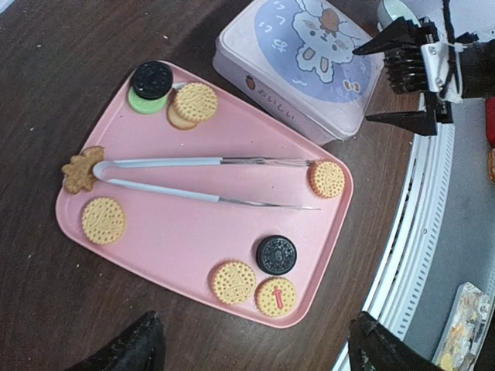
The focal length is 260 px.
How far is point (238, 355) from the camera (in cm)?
26.7
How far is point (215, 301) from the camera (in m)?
0.262
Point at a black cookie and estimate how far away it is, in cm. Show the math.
Position in the image: (277, 254)
Endpoints: (276, 236), (276, 275)
Size in the image = 275 - 236 = 39 px
Physical size ≈ 4.4 cm
Depth = focal length * physical size / size in the image = 260 * 4.4 / 39 = 29.3 cm
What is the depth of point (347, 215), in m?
0.332
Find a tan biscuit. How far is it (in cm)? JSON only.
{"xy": [275, 294], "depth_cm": 28.0}
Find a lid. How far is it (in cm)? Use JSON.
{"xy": [296, 44], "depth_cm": 25.5}
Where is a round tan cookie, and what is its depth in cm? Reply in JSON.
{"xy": [104, 216], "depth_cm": 23.0}
